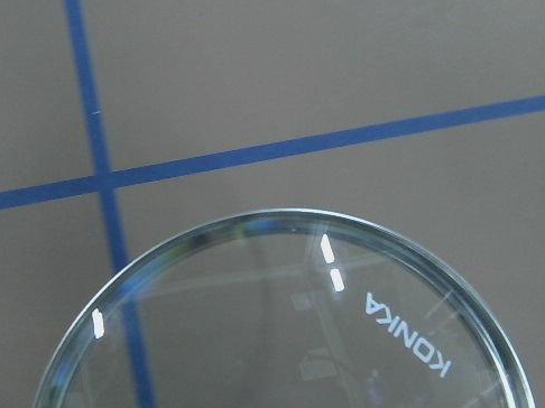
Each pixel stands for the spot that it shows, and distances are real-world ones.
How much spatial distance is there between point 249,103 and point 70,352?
0.606ft

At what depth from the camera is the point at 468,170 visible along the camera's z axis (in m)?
0.334

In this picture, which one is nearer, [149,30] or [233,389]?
[233,389]

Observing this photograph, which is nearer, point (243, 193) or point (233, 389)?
point (233, 389)

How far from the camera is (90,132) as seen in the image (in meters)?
0.338

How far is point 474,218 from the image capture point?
33.1cm

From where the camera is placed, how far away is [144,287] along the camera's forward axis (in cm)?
22.2

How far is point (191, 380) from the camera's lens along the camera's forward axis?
11.45 inches

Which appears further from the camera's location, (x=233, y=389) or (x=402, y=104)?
(x=402, y=104)

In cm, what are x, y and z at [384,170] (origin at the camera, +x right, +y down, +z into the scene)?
(6.9, -2.0, 33.4)

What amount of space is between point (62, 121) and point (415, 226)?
223 mm

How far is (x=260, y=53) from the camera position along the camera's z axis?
34.4 cm

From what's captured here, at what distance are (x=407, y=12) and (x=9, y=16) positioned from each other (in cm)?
25.0

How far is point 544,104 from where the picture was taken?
0.339 m

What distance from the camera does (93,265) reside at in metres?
0.328

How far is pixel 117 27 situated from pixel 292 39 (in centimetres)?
10.9

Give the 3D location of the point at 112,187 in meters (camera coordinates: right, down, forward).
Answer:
(-0.094, -0.010, 0.333)

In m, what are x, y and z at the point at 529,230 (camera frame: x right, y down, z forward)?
(0.160, 0.016, 0.330)

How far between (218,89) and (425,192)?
5.63 inches

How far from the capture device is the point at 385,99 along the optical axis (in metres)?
0.340

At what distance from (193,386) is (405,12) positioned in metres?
0.259
